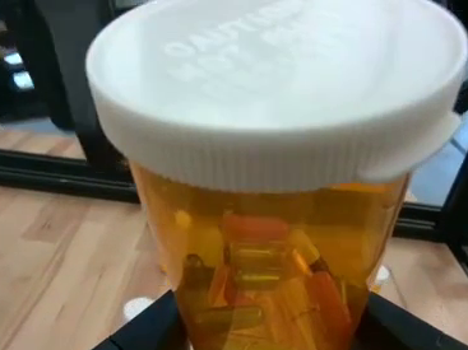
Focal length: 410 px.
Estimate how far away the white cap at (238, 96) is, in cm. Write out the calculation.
Actual span ≈ 4.3 cm
Opposite edges: (93, 96), (455, 96)
Span in the image = 455 − 93 = 362 px
Depth = focal length × actual span / span in the image = 410 × 4.3 / 362 = 4.9 cm
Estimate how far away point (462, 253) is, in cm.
54.7
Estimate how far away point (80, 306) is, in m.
0.397
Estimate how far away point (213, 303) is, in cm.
7.0
